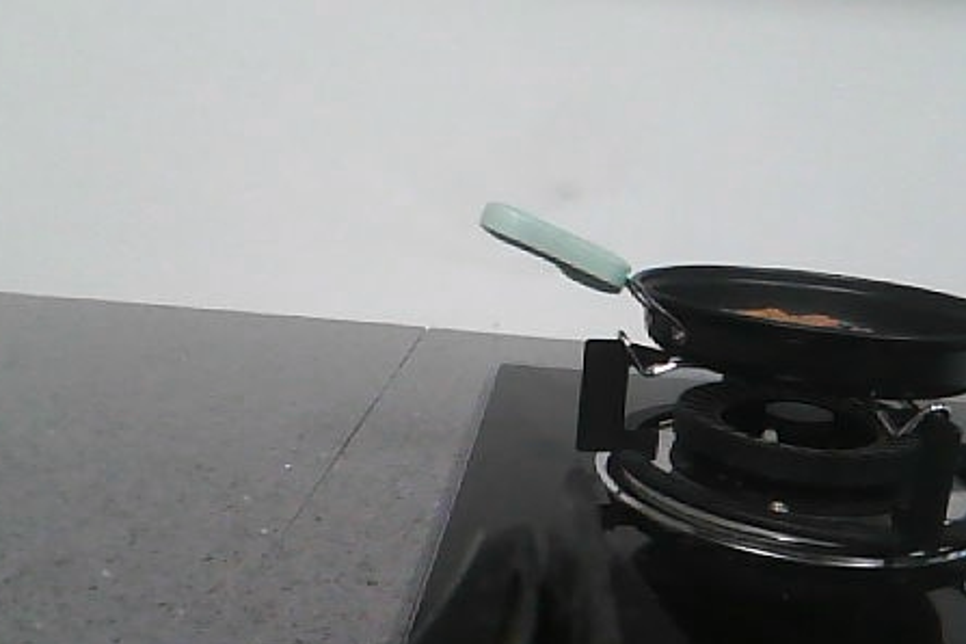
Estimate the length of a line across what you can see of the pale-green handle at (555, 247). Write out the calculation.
Real span ≈ 6.3 cm
Endpoints: (482, 211), (627, 284)
Apparent span = √((627 − 482)² + (284 − 211)²) = 162 px
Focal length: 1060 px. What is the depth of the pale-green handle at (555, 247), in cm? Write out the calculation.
Depth = focal length × real span ÷ apparent span = 1060 × 6.3 ÷ 162 = 41.2 cm
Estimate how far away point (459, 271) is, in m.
0.735
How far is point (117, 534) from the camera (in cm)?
39.3
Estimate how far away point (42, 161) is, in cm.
72.0
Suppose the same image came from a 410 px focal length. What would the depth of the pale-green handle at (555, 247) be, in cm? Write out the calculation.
Depth = focal length × real span ÷ apparent span = 410 × 6.3 ÷ 162 = 15.9 cm
